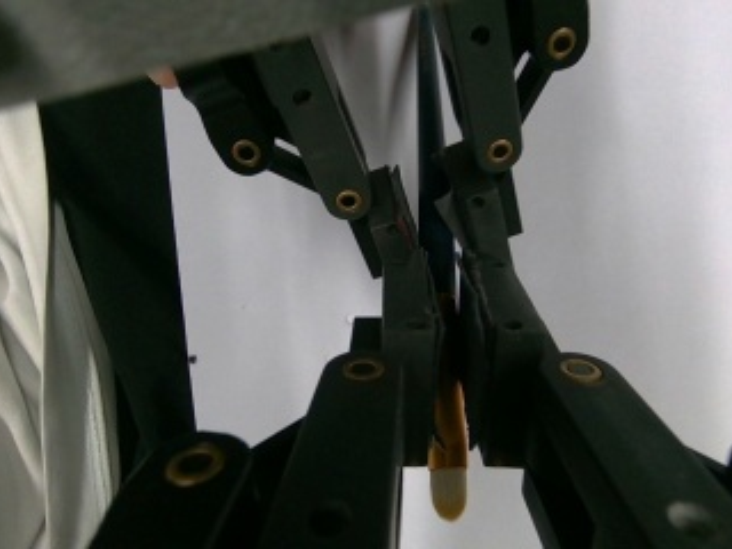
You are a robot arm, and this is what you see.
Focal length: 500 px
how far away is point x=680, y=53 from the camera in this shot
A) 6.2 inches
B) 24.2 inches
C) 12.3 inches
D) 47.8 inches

A

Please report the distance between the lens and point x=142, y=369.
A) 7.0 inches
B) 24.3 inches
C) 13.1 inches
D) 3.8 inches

A

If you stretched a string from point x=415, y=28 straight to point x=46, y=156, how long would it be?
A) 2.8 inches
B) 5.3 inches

B

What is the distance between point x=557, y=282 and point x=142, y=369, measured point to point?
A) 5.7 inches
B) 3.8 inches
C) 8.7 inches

A

